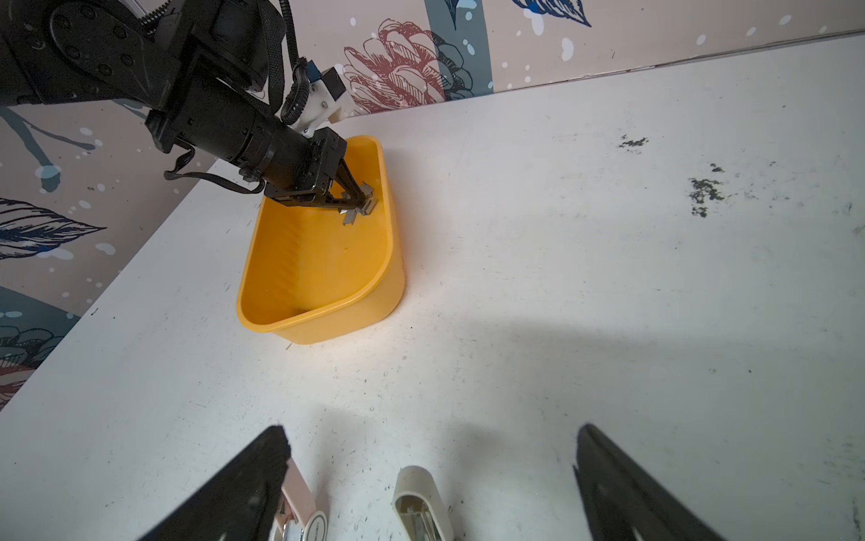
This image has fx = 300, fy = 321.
**Question:** In 'the staples at (350, 217) is ___ the camera than the beige stapler at (421, 501)', which phrase, closer to or farther from, would make the sentence right?
**Answer:** farther from

**Question:** Leaving out the nearer of the beige stapler at (421, 501) and the staples at (350, 217) to the camera, is the beige stapler at (421, 501) the one left?
**Answer:** no

